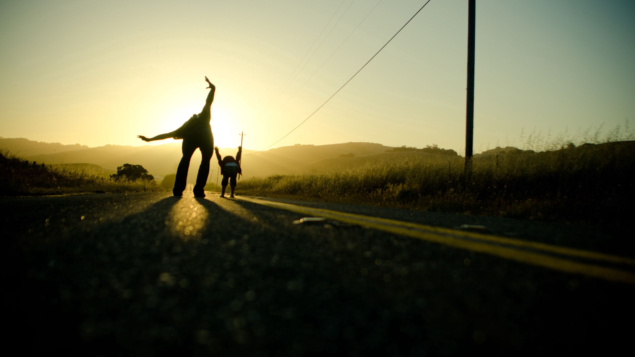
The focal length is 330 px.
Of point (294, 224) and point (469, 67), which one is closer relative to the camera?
point (294, 224)

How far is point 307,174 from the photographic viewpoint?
66.7ft

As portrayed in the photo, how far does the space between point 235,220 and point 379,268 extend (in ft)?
7.42

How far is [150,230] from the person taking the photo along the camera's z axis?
8.77 ft

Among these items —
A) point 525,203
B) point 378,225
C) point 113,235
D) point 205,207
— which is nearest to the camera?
point 113,235

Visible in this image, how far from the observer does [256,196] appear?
42.1ft

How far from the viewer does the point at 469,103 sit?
35.4 feet

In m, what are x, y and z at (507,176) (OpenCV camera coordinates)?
(4.99, -0.05, 8.74)

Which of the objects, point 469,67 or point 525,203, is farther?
point 469,67

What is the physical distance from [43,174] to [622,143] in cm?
1904

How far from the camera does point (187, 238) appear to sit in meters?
2.36

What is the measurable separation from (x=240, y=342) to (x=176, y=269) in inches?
31.3

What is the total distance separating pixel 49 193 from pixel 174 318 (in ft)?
34.2

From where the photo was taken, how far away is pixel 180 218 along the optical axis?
3.61 m

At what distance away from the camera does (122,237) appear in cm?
233

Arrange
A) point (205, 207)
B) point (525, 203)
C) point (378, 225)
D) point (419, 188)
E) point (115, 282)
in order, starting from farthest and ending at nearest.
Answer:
point (419, 188) → point (525, 203) → point (205, 207) → point (378, 225) → point (115, 282)

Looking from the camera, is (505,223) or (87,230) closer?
(87,230)

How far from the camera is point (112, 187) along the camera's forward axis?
580 inches

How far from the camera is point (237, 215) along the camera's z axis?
401cm

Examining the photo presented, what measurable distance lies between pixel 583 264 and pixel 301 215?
9.54ft

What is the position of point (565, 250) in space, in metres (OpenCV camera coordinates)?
(1.47, 0.43, 1.97)

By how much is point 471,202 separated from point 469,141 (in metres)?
3.79

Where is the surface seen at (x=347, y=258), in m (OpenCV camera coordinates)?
(0.16, 0.42, 1.76)
